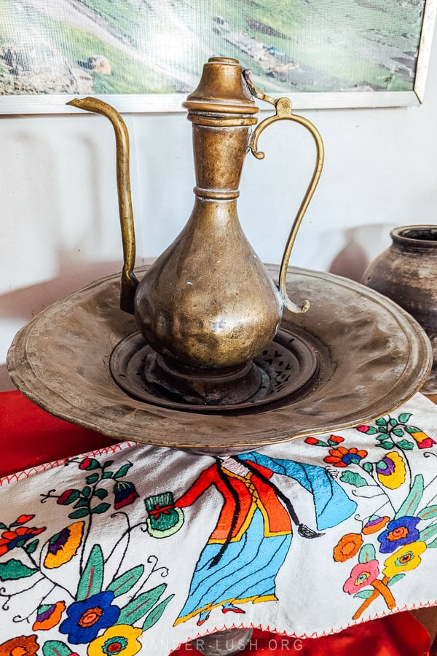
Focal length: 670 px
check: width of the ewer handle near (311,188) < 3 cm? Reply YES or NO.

NO

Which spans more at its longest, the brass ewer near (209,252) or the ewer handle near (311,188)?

brass ewer

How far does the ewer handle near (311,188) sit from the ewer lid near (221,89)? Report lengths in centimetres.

14.1

